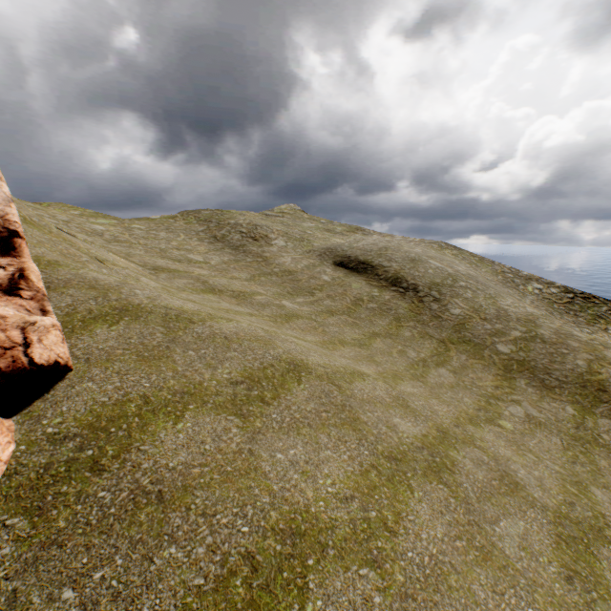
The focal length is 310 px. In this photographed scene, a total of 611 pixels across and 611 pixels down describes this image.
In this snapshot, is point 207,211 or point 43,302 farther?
point 207,211

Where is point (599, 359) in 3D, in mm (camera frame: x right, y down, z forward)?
(15337, 2818, 15961)

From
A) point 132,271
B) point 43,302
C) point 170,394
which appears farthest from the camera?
point 132,271

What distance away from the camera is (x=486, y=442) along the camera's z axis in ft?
31.5

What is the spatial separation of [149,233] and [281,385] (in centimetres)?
2386

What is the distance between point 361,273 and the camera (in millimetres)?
24797

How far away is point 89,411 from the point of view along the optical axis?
16.2 feet

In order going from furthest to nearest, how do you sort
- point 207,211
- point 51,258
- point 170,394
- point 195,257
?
point 207,211 > point 195,257 > point 51,258 > point 170,394

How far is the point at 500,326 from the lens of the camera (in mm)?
18484

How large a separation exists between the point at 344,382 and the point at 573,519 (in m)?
6.36

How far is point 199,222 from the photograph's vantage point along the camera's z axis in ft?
107

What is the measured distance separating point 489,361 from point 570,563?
36.3ft

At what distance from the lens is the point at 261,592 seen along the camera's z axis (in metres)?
3.50

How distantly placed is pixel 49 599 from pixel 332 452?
4.26 metres

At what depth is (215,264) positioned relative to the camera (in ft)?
72.0

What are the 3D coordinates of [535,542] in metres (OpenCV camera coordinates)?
(4.66, 4.82, 6.21)

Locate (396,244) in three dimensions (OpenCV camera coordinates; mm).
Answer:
(9163, -6093, 30703)

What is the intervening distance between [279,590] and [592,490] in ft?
34.9

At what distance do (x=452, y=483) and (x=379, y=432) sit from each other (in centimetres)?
185

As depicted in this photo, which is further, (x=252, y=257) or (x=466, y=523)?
(x=252, y=257)

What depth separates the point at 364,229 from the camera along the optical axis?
51.1m

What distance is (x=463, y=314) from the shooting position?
19.6m

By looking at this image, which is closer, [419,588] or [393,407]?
[419,588]
